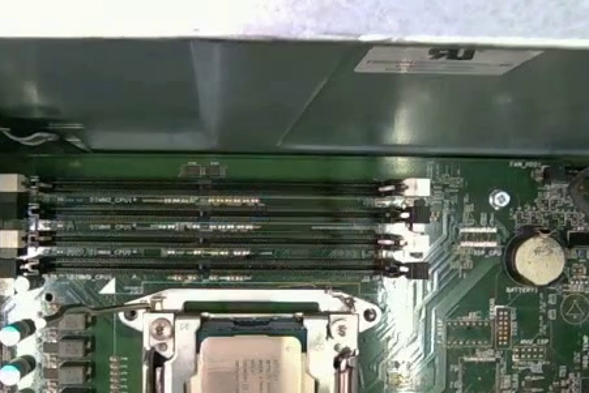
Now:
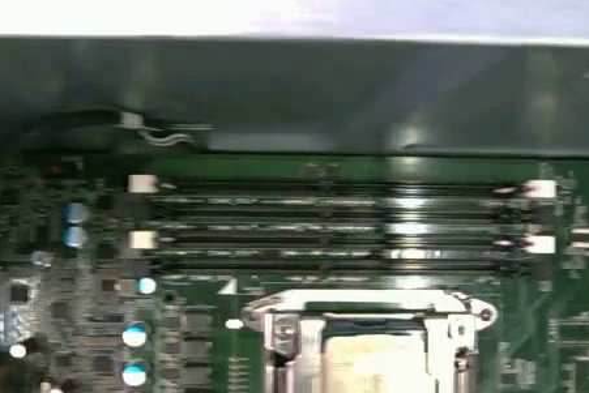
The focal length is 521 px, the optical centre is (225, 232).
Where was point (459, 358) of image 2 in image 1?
[340, 359]
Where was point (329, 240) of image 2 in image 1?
[209, 240]
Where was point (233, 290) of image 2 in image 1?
[112, 289]
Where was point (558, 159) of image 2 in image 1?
[443, 157]
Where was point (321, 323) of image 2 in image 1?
[199, 322]
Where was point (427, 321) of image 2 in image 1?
[307, 322]
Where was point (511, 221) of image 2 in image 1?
[392, 220]
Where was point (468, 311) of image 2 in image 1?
[350, 311]
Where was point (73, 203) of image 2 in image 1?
out of view
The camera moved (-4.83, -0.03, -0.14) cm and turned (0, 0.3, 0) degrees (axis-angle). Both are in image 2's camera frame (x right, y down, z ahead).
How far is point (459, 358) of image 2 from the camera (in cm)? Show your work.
In image 1: (340, 359)
Lens distortion: small
With the camera's turn undone = (340, 359) rotated by (0, -0.3, 0) degrees = (337, 359)
Shift in x = 337 - 459 = -122 px
Pixels from centre = 337 - 225 = 112 px
Depth = (focal length · move right - pixels from centre · move ahead) / shift = (521 · (-4.83) - 112 · (-0.14)) / (-122) = (-2516.43 - (-15.68)) / (-122) = -2500.75 / (-122) = 20.5 cm
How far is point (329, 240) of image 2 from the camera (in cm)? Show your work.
In image 1: (209, 240)
Lens distortion: small
With the camera's turn undone = (209, 240) rotated by (0, -0.3, 0) degrees = (206, 240)
Shift in x = 206 - 329 = -123 px
Pixels from centre = 206 - 225 = -19 px
Depth = (focal length · move right - pixels from centre · move ahead) / shift = (521 · (-4.83) - (-19) · (-0.14)) / (-123) = (-2516.43 - 2.66) / (-123) = -2519.09 / (-123) = 20.5 cm
